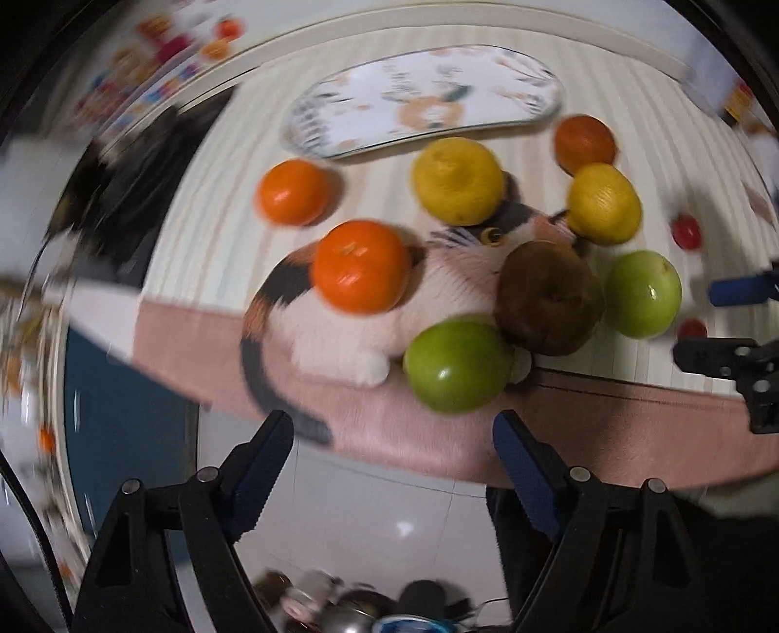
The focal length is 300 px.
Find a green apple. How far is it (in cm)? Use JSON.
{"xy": [458, 365], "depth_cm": 13.4}
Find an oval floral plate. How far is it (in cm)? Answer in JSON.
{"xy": [429, 93], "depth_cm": 22.3}
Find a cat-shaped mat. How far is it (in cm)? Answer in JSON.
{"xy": [341, 331], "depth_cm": 20.7}
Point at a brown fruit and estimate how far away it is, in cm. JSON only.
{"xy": [548, 297], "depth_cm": 12.3}
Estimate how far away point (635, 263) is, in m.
0.122
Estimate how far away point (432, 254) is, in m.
0.200
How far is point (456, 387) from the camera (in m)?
0.135
